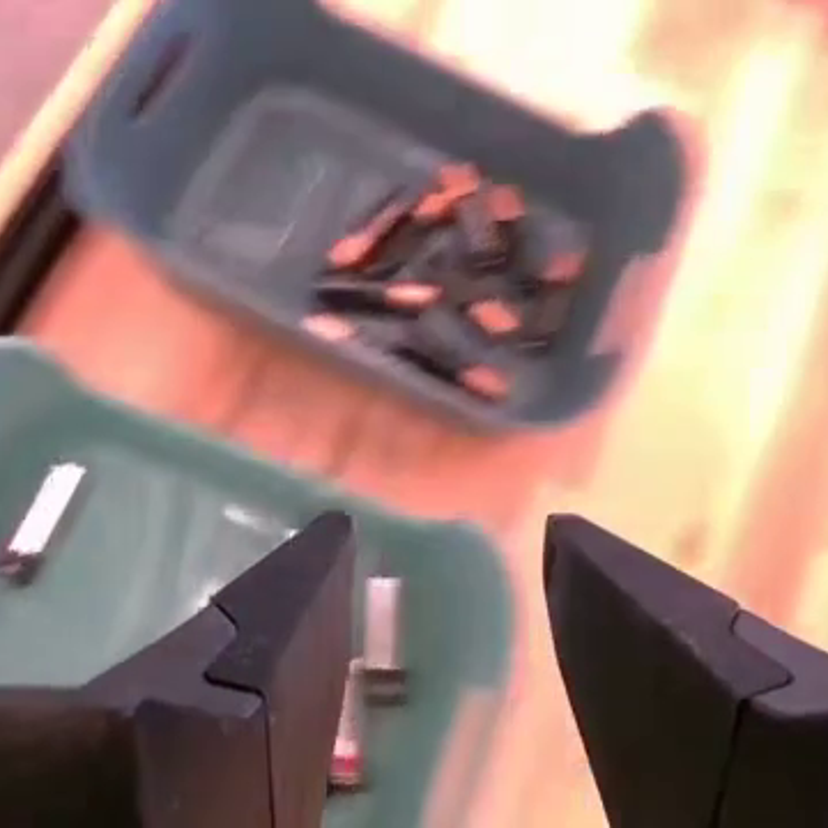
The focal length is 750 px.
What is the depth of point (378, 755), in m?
0.287
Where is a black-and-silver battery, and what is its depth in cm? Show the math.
Position in the image: (385, 585)
Edge pixels: (385, 576), (385, 702)
Size in pixels = 702 − 576 = 126 px
Real size ≈ 4.8 cm
Depth = focal length × real size ÷ size in pixels = 750 × 4.8 ÷ 126 = 28.6 cm
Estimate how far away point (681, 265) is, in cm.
35.5
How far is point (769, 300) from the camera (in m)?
0.356
